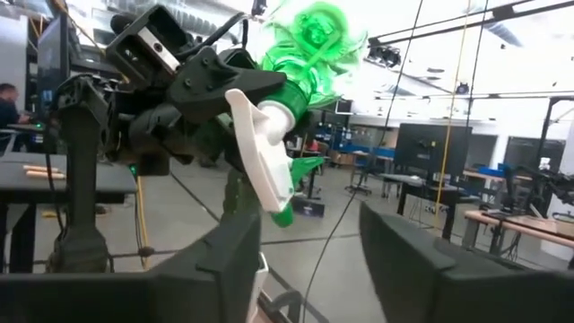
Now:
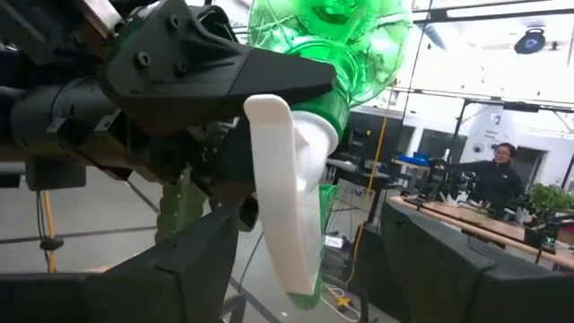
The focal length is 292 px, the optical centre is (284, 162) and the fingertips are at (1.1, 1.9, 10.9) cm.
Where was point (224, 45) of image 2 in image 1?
[231, 70]
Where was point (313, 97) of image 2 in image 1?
[275, 92]
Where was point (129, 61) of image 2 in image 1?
[181, 84]
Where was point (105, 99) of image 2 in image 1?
[175, 110]
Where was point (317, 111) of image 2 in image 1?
[278, 100]
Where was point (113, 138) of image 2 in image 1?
[178, 131]
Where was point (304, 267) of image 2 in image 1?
[271, 192]
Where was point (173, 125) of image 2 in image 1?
[205, 117]
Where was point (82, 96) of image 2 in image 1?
[164, 111]
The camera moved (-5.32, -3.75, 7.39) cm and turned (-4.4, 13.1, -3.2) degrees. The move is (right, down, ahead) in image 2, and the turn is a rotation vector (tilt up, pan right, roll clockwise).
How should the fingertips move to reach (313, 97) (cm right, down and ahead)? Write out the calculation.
Match in image 1: (275, 92)
Lens distortion: small
Without the rotation = (275, 92) rotated by (4.4, -13.1, 3.2) degrees = (210, 63)
Disparity in x = 210 − 313 = -103 px
Pixels from centre = 210 − 284 = -74 px
Depth = (focal length × move right − pixels from centre × move ahead) ÷ disparity = (292 × (-5.32) − (-74) × 7.39) ÷ (-103) = (-1553.44 − (-546.86)) ÷ (-103) = -1006.58 ÷ (-103) = 9.8 cm
Right of the camera = (x − centre x) × depth ÷ focal length = (313 − 284) × 9.8 ÷ 292 = 1.0 cm
Down from the camera = (y − centre y) × depth ÷ focal length = (97 − 162) × 9.8 ÷ 292 = -2.2 cm
Offset = (right, down, depth) − fingertips = (1.0, -2.2, 9.8) − (1.1, 1.9, 10.9) = (-0.1, -4.1, -1.1) cm
Is that point where the fingertips would close? no
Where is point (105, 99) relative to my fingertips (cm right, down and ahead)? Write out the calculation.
Match in image 1: (175, 110)
Lens distortion: small
Without the rotation = (175, 110) rotated by (4.4, -13.1, 3.2) degrees = (91, 69)
Disparity in y = 69 − 99 = -30 px
Pixels from centre = 69 − 162 = -93 px
Depth = (focal length × move down − pixels from centre × move ahead) ÷ disparity = (292 × (-3.75) − (-93) × 7.39) ÷ (-30) = (-1095 − (-687.27)) ÷ (-30) = -407.73 ÷ (-30) = 13.6 cm
Right of the camera ≈ -8.5 cm
Down from the camera ≈ -3.1 cm
Offset = (right, down, depth) − fingertips = (-8.5, -3.1, 13.6) − (1.1, 1.9, 10.9) = (-9.6, -5.0, 2.7) cm
Is that point where the fingertips would close? no
